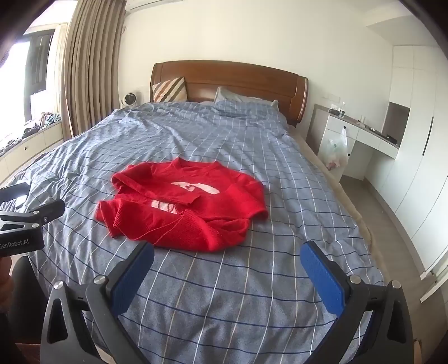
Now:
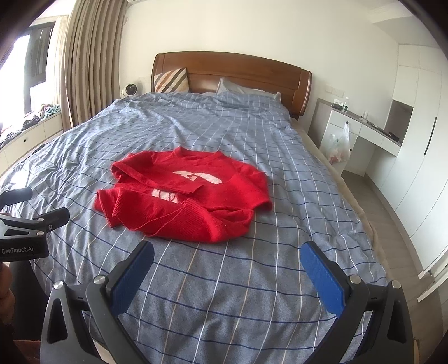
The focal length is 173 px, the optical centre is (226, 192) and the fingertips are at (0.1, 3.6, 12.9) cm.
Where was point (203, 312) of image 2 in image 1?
[201, 318]
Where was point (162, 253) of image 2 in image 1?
[161, 262]
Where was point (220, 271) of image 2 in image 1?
[217, 278]
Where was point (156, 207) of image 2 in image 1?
[155, 217]
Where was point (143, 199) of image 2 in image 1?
[142, 210]
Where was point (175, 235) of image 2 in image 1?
[174, 245]
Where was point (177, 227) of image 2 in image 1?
[175, 237]
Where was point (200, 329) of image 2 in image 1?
[198, 333]
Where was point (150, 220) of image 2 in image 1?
[150, 230]
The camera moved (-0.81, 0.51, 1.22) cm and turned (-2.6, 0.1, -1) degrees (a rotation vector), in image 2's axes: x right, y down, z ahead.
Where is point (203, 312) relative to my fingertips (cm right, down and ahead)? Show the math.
Match in image 1: (201, 318)
Lens distortion: too large to triangulate
Depth ~ 20.7 cm
Right of the camera ~ -3.4 cm
Down from the camera ~ 17.6 cm
From the fingertips = (right, down, depth) - fingertips = (-3.4, 17.6, 20.7) - (0.1, 3.6, 12.9) = (-3.5, 14.0, 7.8) cm
Is that point where the fingertips would close? no
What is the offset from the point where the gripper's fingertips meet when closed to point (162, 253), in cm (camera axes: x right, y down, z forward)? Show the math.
Match in image 1: (161, 262)
Lens distortion: too large to triangulate
Depth ~ 26.5 cm
Right of the camera ~ -10.8 cm
Down from the camera ~ 10.3 cm
From the fingertips = (right, down, depth) - fingertips = (-10.8, 10.3, 26.5) - (0.1, 3.6, 12.9) = (-10.9, 6.7, 13.6) cm
Is that point where the fingertips would close? no
